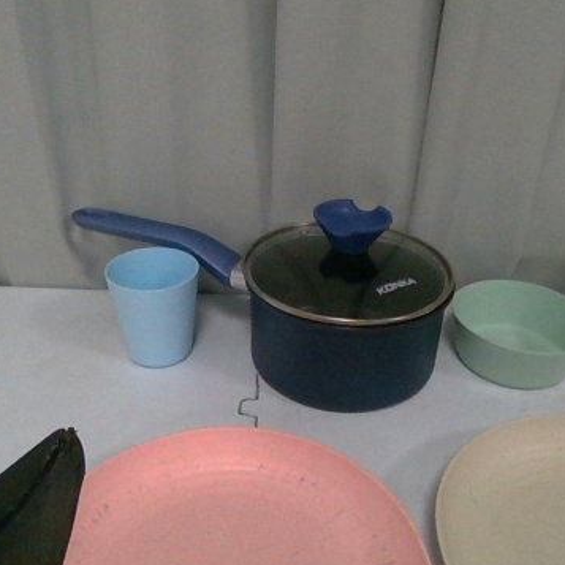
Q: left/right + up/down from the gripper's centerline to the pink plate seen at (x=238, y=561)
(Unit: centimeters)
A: Jog 2.8 centimetres to the left and 25.5 centimetres down.
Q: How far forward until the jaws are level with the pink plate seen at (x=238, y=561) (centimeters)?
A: Close to 17.3 centimetres.
